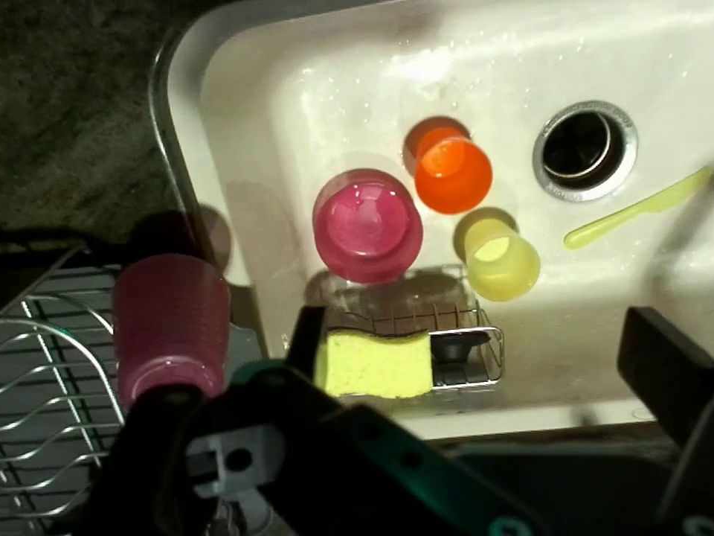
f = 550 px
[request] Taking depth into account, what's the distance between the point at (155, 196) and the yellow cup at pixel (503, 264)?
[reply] Best guess: 14.3in.
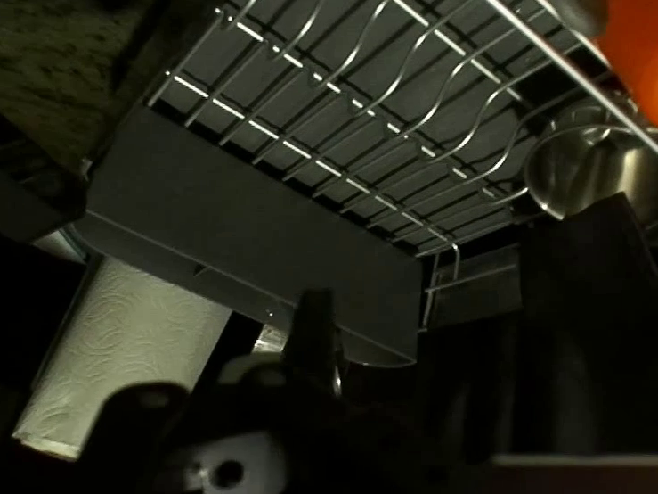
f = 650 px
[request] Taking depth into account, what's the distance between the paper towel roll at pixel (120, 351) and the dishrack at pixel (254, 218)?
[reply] Best guess: 7.7in.
